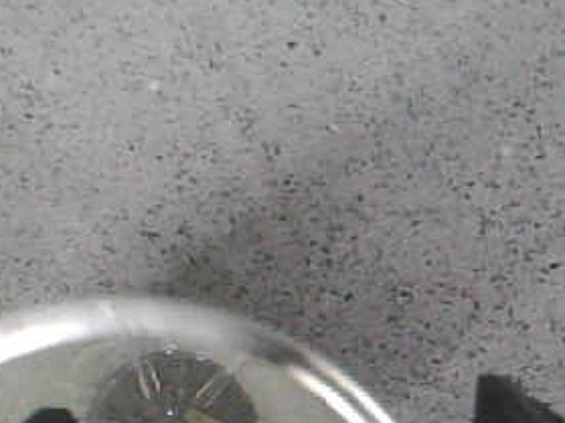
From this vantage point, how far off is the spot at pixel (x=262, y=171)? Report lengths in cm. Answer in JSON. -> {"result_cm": 32.4}
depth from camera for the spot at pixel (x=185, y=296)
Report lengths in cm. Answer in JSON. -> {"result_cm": 31.7}
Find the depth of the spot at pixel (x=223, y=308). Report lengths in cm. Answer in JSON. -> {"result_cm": 31.4}
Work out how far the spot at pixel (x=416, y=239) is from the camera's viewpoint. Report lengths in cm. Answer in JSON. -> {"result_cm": 31.3}
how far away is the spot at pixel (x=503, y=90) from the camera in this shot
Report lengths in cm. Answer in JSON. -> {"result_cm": 32.0}
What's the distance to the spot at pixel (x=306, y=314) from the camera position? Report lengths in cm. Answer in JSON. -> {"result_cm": 31.2}
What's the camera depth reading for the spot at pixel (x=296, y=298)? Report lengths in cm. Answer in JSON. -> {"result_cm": 31.3}
